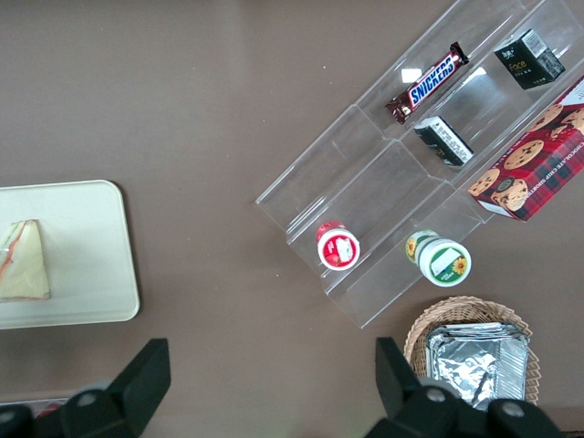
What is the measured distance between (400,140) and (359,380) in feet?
1.41

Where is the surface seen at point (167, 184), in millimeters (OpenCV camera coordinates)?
(-217, -53, 605)

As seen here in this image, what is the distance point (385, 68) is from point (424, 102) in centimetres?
8.1

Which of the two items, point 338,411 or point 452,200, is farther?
point 338,411

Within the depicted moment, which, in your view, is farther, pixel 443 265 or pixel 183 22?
pixel 183 22

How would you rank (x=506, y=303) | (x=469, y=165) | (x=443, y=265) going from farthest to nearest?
(x=506, y=303)
(x=469, y=165)
(x=443, y=265)

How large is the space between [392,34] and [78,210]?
585mm

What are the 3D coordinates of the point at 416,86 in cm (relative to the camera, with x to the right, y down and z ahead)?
(16.0, -17.5, 48.9)

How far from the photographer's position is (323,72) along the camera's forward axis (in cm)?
56.9

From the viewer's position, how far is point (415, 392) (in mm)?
102

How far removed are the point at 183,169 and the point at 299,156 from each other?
19.3 cm

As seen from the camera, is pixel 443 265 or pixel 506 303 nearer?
pixel 443 265

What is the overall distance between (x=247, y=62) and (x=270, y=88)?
0.171 ft

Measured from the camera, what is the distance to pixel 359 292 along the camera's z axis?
1.973ft

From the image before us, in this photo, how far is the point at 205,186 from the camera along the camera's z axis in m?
0.60

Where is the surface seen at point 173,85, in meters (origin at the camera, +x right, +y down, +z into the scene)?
(-0.196, -0.208, 0.576)

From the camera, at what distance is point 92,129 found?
1.939 ft

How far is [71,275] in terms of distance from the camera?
63.9 centimetres

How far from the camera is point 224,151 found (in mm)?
592

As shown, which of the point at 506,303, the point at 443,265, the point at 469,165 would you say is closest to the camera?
the point at 443,265

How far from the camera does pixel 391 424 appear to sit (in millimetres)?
87

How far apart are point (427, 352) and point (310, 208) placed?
0.30 meters

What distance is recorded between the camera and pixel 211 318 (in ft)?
2.11
